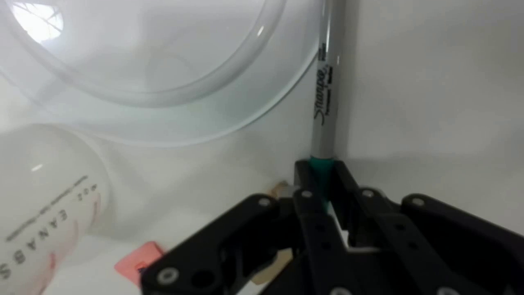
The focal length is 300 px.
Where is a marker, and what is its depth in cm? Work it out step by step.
Pixel: (330, 76)
Endpoints: (314, 95), (338, 97)
Size in pixels = √((338 − 314)² + (97 − 95)²) = 24 px
Actual size ≈ 1.2 cm
Depth = focal length × actual size / size in pixels = 300 × 1.2 / 24 = 15.0 cm
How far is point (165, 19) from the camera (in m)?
0.143
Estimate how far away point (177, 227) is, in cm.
19.1
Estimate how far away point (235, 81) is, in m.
0.155
